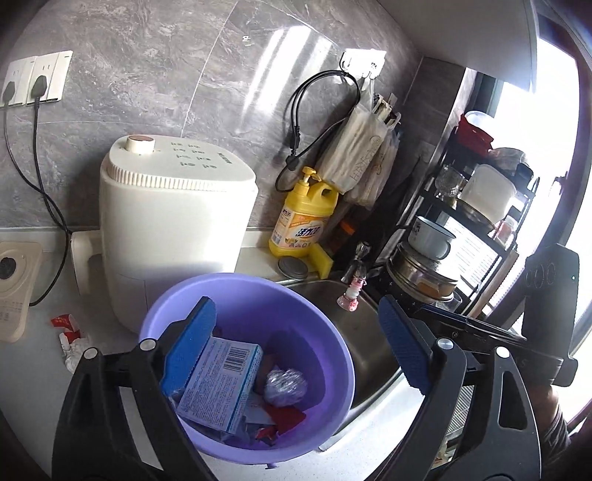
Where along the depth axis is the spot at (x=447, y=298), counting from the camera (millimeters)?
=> 502 millimeters
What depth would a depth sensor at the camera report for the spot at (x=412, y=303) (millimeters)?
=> 532 millimeters
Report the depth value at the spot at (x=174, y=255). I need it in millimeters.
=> 219 millimeters
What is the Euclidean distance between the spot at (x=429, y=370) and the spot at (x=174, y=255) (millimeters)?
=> 240 millimeters
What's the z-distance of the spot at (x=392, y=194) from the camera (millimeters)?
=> 627 millimeters
